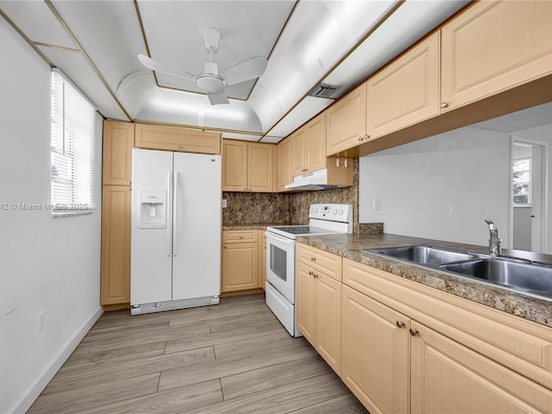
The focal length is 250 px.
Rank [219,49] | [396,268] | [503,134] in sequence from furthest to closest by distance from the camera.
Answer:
[503,134] → [219,49] → [396,268]

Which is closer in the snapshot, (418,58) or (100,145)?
(418,58)

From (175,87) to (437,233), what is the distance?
3.26 metres

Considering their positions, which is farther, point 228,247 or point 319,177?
point 228,247

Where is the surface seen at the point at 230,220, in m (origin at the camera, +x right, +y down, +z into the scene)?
(-0.72, 0.21, 3.91)

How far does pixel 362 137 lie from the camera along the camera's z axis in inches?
74.5

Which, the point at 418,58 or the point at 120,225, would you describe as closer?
the point at 418,58

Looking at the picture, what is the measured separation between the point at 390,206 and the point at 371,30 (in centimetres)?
159

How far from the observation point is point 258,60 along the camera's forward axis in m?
1.71

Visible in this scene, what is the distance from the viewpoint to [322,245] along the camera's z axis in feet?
6.05

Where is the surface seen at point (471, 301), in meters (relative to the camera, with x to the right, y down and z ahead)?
(0.68, 0.33, 0.86)

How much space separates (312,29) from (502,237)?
115 inches

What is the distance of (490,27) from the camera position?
42.7 inches

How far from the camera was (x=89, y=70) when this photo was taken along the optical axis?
1.87 meters

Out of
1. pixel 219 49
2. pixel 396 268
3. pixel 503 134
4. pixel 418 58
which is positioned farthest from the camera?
pixel 503 134

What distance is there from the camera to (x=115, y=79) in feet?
7.02

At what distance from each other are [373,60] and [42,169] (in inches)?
93.8

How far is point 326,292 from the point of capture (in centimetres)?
181

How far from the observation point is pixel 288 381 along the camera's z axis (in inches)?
68.5

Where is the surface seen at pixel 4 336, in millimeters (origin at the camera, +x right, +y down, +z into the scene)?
(-1450, 693, 1305)

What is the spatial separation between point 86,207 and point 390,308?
270 cm

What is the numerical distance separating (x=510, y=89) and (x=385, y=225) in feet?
5.23

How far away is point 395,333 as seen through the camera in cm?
119
